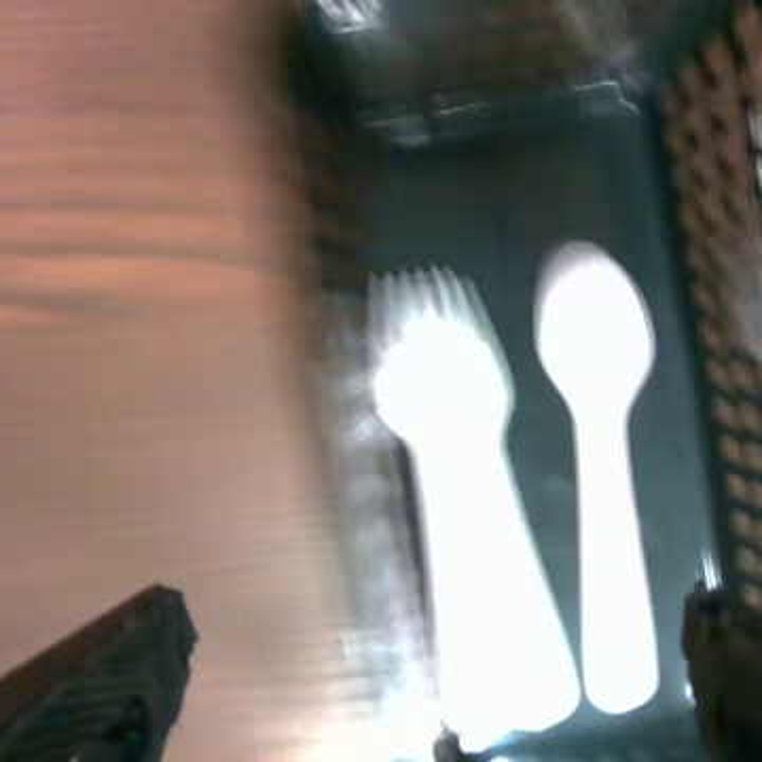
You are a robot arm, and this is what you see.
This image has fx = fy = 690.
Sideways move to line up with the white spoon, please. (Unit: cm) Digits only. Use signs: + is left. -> -6.0
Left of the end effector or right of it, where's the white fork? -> right
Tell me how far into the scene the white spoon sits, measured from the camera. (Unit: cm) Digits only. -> 24.2
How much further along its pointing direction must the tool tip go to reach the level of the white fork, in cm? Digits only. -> 12.8
